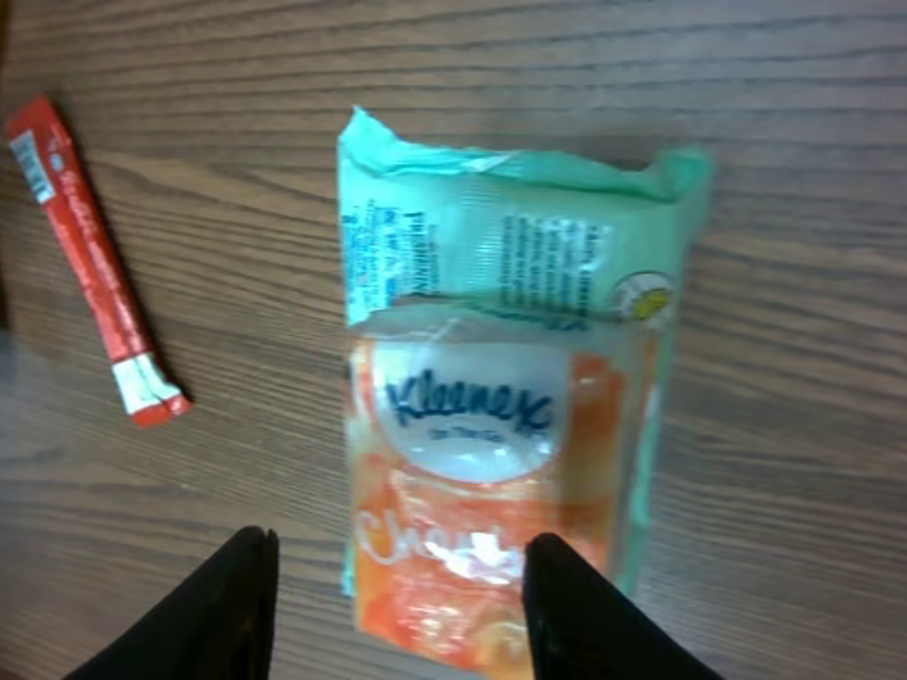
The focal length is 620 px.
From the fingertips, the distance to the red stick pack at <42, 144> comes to 27.5 cm.
